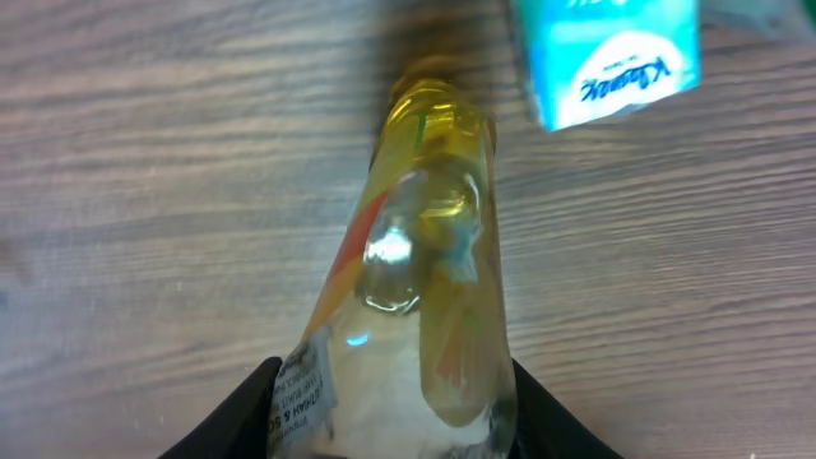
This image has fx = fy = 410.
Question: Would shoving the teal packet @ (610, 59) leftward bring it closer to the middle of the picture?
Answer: yes

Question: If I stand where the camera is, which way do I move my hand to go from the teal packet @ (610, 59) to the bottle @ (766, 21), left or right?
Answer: right

